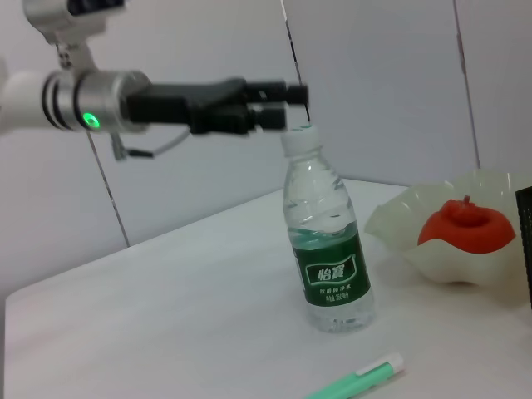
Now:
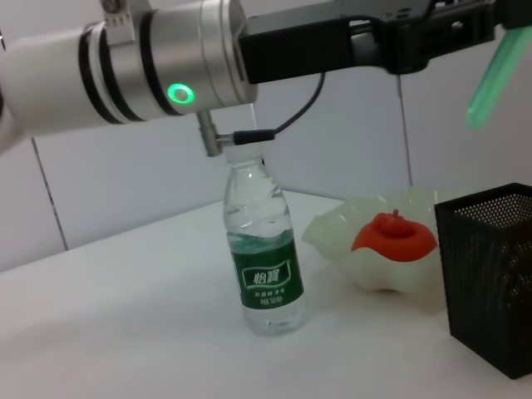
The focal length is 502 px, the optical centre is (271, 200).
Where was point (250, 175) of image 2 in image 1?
[310, 168]
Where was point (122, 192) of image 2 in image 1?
[180, 188]
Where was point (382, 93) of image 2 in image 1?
[445, 71]
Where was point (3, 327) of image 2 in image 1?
[74, 325]
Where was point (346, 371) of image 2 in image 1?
[421, 372]
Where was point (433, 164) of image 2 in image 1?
[504, 144]
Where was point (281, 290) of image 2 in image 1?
[347, 286]
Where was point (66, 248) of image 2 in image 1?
[127, 243]
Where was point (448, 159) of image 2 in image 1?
[521, 138]
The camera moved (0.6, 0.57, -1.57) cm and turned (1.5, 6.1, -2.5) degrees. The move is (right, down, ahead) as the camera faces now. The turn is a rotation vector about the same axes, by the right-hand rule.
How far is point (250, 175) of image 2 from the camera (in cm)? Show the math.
In image 1: (310, 168)
Lens distortion: small
Without the rotation = (310, 168) rotated by (-1.5, -6.1, 2.5) degrees = (258, 182)
Parallax in x = 258 − 250 = 8 px, too small to triangulate
Estimated depth ≈ 42.2 cm
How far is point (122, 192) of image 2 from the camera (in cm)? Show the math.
In image 1: (180, 188)
Lens distortion: small
Without the rotation = (180, 188) rotated by (-1.5, -6.1, 2.5) degrees = (124, 196)
Parallax in y = 196 − 192 = 4 px, too small to triangulate
Estimated depth ≈ 89.0 cm
